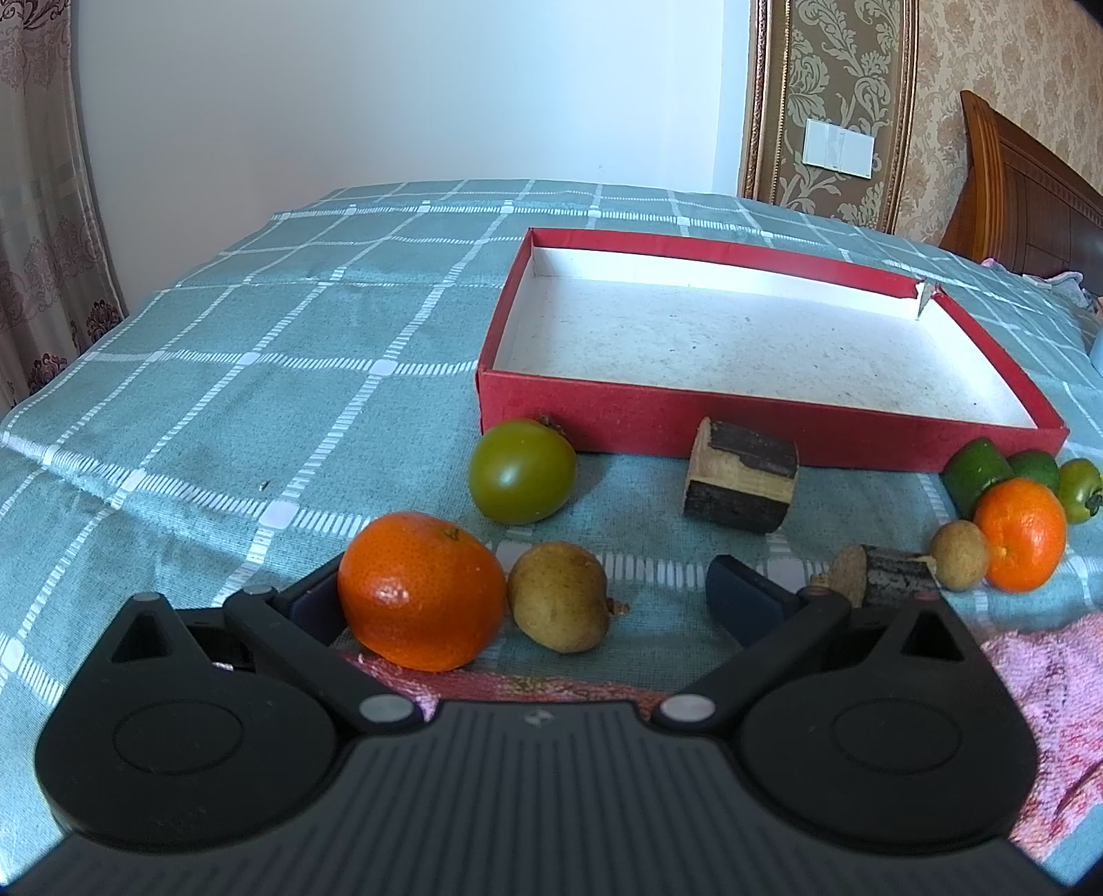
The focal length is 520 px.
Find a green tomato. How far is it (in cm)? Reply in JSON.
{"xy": [522, 471], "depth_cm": 15.5}
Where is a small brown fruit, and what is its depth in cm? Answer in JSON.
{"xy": [960, 546], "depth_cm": 13.2}
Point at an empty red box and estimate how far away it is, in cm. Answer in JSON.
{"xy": [759, 421], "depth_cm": 17.5}
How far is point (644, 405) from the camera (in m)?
0.176
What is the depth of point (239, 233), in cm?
76.3
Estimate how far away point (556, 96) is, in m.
0.717
